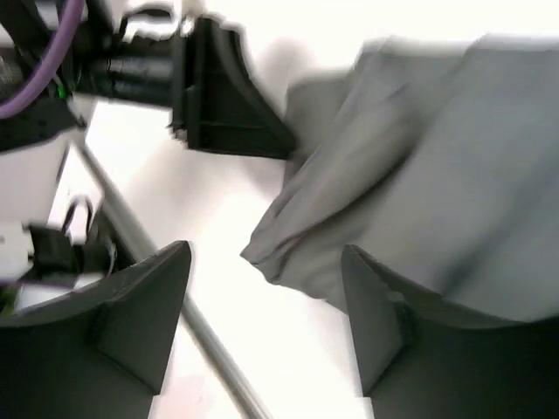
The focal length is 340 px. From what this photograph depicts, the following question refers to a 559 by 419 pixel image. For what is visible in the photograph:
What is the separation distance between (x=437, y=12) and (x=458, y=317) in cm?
31.6

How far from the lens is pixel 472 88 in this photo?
266 millimetres

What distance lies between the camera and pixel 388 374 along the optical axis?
89mm

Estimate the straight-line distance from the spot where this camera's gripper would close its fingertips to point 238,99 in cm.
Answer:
17.5

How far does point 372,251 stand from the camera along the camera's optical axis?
29.8 centimetres

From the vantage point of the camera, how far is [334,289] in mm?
319

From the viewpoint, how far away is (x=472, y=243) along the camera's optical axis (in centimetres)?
25.4

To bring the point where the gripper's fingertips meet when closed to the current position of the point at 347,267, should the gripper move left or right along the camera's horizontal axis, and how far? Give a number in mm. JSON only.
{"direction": "right", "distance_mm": 34}

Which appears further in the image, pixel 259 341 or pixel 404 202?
pixel 259 341

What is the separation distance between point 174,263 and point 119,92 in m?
0.23

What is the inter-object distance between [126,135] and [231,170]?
11.60 inches

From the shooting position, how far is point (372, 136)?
0.29 meters

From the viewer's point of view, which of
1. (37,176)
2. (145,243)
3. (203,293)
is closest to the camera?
(203,293)

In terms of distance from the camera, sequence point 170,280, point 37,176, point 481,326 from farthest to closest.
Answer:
point 37,176, point 170,280, point 481,326

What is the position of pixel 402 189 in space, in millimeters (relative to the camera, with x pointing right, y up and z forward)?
(105, 21, 292)

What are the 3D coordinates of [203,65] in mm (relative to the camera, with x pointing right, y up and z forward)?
(-60, 118, 269)

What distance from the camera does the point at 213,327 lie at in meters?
0.44

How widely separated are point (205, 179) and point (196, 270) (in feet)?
0.41

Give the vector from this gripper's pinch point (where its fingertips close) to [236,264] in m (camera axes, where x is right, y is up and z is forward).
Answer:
(-0.047, -0.045, 0.274)

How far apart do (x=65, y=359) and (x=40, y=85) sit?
264mm

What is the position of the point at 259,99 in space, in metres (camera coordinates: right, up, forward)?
(-0.017, 0.096, 0.284)

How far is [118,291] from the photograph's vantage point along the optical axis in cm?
8.9

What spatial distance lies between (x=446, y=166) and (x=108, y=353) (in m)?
0.27

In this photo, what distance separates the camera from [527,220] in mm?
237

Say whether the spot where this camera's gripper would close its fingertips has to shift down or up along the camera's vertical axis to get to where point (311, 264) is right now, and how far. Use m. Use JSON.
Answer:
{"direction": "down", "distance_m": 0.032}

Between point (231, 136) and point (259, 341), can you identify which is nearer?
point (231, 136)

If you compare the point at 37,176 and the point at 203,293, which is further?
the point at 37,176
